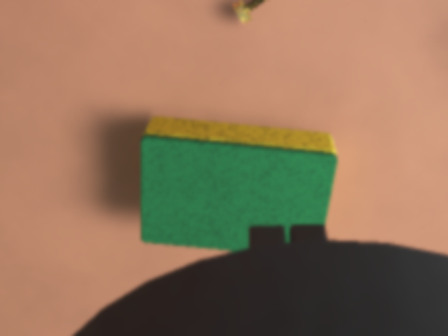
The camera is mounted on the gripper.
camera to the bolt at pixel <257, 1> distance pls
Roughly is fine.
From where the picture was taken, the bolt at pixel <257, 1> is about 29 centimetres away.
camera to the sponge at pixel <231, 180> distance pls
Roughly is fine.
From where the picture was taken, the sponge at pixel <231, 180> is about 31 centimetres away.
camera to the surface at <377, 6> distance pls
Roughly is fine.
From where the picture was taken, the surface at <377, 6> is about 29 centimetres away.
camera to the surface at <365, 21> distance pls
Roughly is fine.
From where the picture was taken, the surface at <365, 21> is about 29 centimetres away.
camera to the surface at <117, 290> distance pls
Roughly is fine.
From where the picture was taken, the surface at <117, 290> is about 40 centimetres away.
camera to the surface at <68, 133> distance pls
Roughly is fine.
From where the picture was taken, the surface at <68, 133> is about 34 centimetres away.
